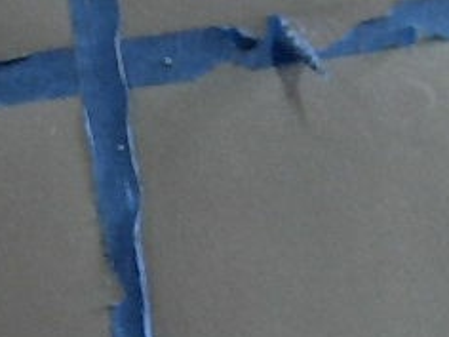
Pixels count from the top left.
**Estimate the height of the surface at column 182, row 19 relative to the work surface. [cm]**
About 0.0 centimeters

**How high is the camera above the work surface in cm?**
About 17.9 centimeters

